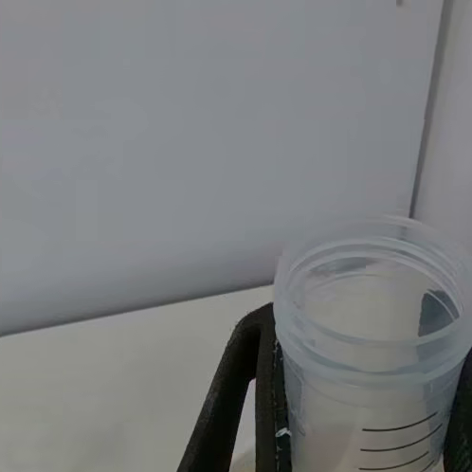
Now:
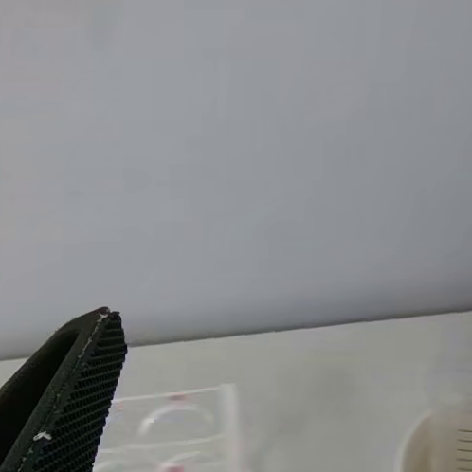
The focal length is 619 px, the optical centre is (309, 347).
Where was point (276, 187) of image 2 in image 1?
[41, 112]
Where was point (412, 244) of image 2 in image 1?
[265, 183]
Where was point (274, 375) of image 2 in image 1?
[89, 378]
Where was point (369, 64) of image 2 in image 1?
out of view
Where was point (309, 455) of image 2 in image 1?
out of view
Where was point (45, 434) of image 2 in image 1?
on the gripper
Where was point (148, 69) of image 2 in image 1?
out of view
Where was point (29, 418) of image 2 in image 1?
on the gripper
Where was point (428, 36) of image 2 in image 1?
out of view
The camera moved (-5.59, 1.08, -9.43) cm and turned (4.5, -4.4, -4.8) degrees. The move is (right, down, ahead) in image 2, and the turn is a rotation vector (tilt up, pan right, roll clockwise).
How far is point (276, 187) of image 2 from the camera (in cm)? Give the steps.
Match in image 1: (41, 112)
Lens distortion: small
With the camera's turn undone = (41, 112) rotated by (-4.5, 4.4, 4.8) degrees = (119, 153)
Parallax in x = 119 - 276 = -157 px
Pixels from centre = 119 - 309 = -190 px
Depth = (focal length * move right - pixels from centre * move ahead) / parallax = (619 * (-5.59) - (-190) * (-9.43)) / (-157) = (-3460.21 - 1791.7) / (-157) = -5251.91 / (-157) = 33.5 cm
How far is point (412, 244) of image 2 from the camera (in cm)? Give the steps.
Match in image 1: (265, 183)
Lens distortion: small
With the camera's turn undone = (265, 183) rotated by (-4.5, 4.4, 4.8) degrees = (325, 233)
Parallax in x = 325 - 412 = -87 px
Pixels from centre = 325 - 309 = 16 px
Depth = (focal length * move right - pixels from centre * move ahead) / parallax = (619 * (-5.59) - 16 * (-9.43)) / (-87) = (-3460.21 - (-150.88)) / (-87) = -3309.33 / (-87) = 38.0 cm
